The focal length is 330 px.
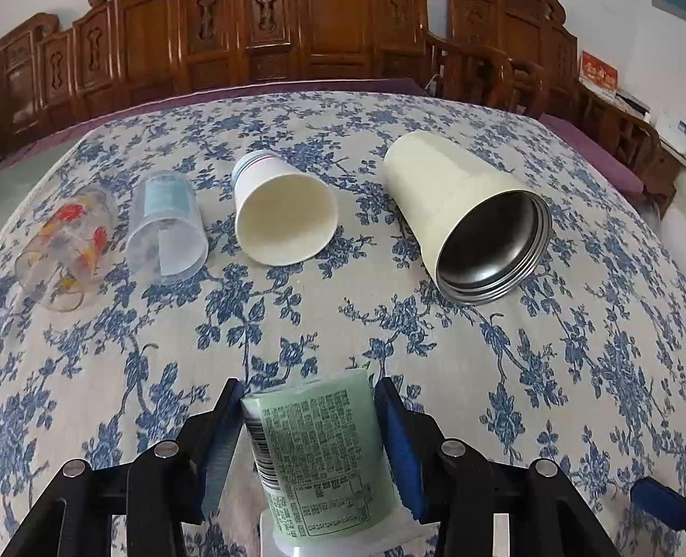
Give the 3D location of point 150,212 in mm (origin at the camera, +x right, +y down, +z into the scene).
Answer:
(-125, -46, 186)

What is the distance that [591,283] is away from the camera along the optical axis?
0.819ft

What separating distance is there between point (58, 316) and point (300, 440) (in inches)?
9.22

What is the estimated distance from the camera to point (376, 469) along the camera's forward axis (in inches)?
3.70

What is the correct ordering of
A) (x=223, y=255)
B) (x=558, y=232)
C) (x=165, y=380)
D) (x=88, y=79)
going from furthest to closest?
(x=88, y=79)
(x=558, y=232)
(x=223, y=255)
(x=165, y=380)

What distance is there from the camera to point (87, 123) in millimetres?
887

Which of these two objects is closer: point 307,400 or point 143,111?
point 307,400

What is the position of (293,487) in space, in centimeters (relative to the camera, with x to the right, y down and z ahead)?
(-1.4, 6.4, 8.5)

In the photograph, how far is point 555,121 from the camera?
1024mm

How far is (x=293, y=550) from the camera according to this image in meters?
0.082

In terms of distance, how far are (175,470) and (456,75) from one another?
3.527 feet

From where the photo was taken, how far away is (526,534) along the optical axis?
0.157 ft

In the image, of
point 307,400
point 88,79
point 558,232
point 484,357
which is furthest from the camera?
point 88,79

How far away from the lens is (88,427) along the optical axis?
0.444ft

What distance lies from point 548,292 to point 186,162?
1.312 ft

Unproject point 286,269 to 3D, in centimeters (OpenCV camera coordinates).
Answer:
(-4.0, -0.6, 23.1)

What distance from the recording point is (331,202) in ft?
0.715

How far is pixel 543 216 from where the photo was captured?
182 millimetres

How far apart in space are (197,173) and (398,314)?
26.6 centimetres

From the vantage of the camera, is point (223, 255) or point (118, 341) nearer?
point (118, 341)

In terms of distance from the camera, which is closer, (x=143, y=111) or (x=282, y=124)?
(x=282, y=124)

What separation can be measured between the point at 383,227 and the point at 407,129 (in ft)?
0.818

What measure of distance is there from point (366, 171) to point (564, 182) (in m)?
0.317
